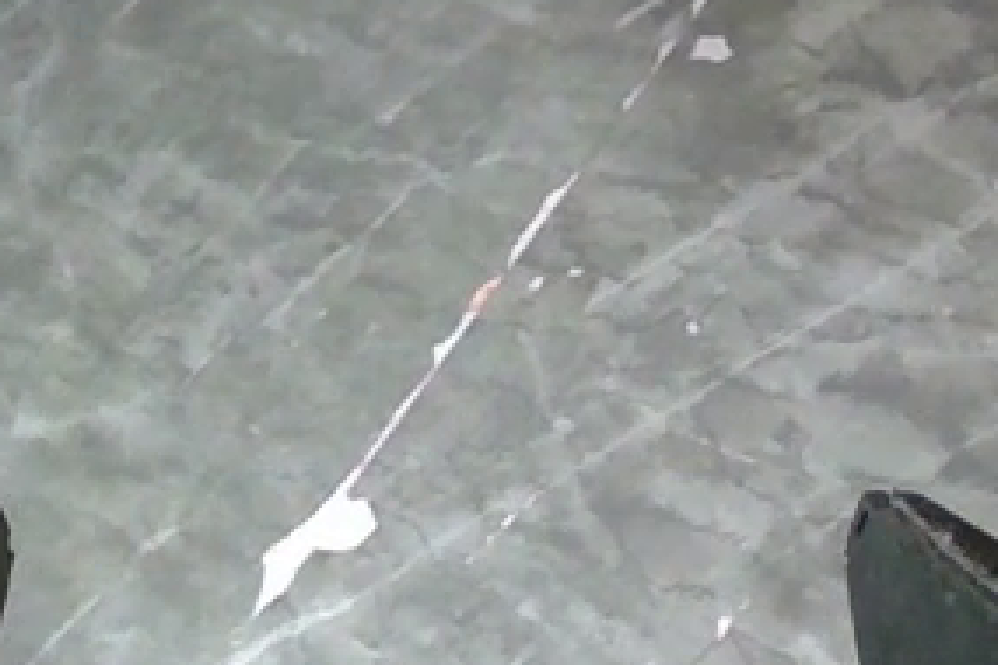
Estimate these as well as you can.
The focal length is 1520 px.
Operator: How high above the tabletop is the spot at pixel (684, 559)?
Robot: 0.0cm
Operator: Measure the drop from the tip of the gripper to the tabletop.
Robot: 14.4cm
